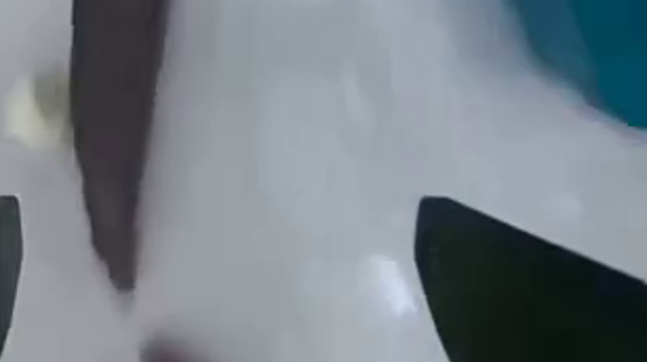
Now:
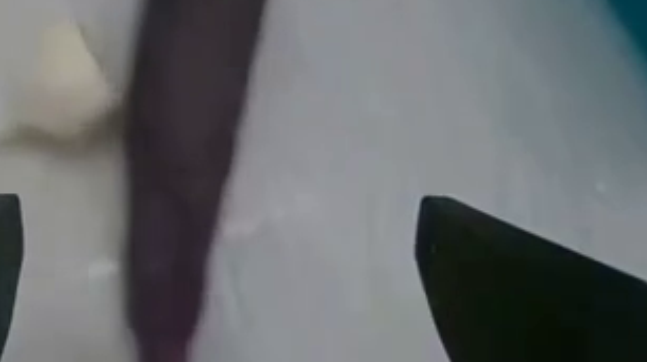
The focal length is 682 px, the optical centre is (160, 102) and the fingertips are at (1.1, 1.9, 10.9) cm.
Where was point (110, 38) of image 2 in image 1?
[60, 82]
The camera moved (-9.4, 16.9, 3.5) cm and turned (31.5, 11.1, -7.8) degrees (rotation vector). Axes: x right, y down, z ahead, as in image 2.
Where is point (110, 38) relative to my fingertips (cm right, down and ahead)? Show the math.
Same point in image 1: (60, 82)
Lens distortion: small
Without the rotation = (60, 82) rotated by (-31.5, -11.1, 7.8) degrees = (-135, 475)
Parallax in y = 475 - 38 = 437 px
Pixels from centre = 475 - 102 = 373 px
Depth = (focal length * move down - pixels from centre * move ahead) / parallax = (682 * 16.9 - 373 * 3.5) / 437 = (11525.8 - 1305.5) / 437 = 10220.3 / 437 = 23.4 cm
Right of the camera = (x - centre x) * depth / focal length = (110 - 160) * 23.4 / 682 = -1.7 cm
Down from the camera = (y - centre y) * depth / focal length = (38 - 102) * 23.4 / 682 = -2.2 cm
From the fingertips = (right, down, depth) - fingertips = (-1.7, -2.2, 23.4) - (1.1, 1.9, 10.9) = (-2.8, -4.1, 12.5) cm
Would the fingertips close on that exact spot? no
